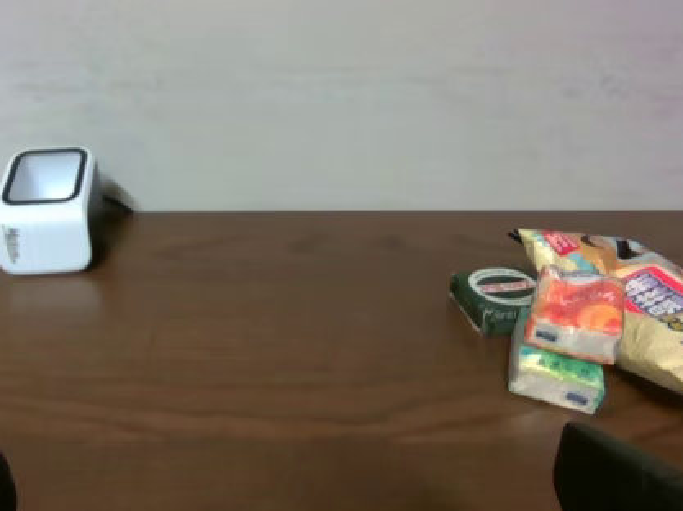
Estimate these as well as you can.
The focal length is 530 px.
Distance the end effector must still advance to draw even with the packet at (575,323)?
Approximately 21.9 centimetres.
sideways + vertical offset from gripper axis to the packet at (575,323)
Go 18.8 centimetres to the right and 8.3 centimetres down.
